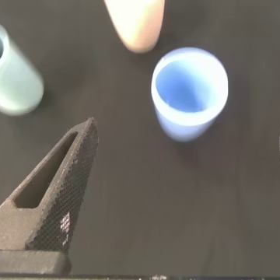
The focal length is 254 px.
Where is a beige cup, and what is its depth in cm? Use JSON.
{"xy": [134, 22], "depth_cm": 31.5}
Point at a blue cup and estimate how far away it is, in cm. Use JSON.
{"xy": [189, 92], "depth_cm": 32.9}
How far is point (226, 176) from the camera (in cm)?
33.7
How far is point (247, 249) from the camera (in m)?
0.31
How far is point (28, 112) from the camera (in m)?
0.36
